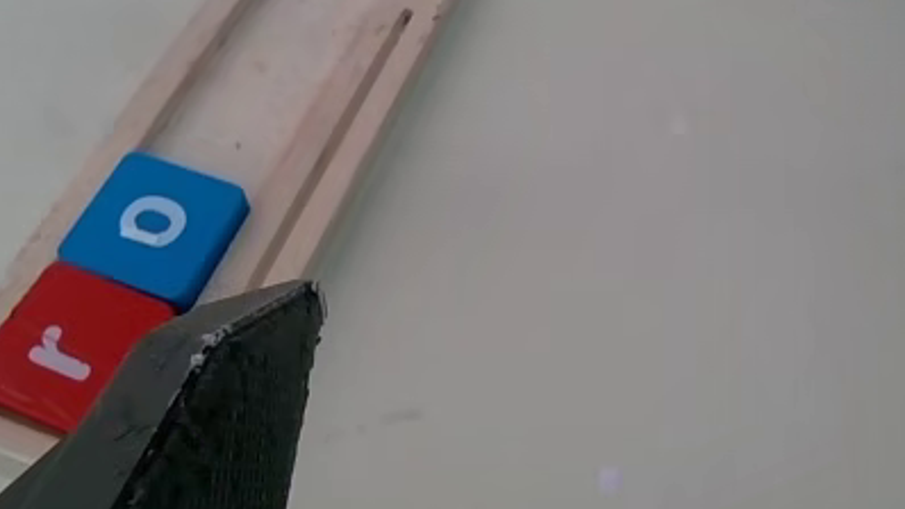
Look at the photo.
Would you say the block @ x=158, y=226 is wider than 1.3 cm? (yes/no)
=> Yes
With respect to the picture, does the block @ x=158, y=226 head down or up to reach the wooden tray @ x=269, y=96?
=> up
Horizontally speaking, does the block @ x=158, y=226 need to move left or right to be in the middle of the image?
=> right
Tell me: right or left, which way does the wooden tray @ x=269, y=96 have to move to be centred across the width of the photo?
=> right
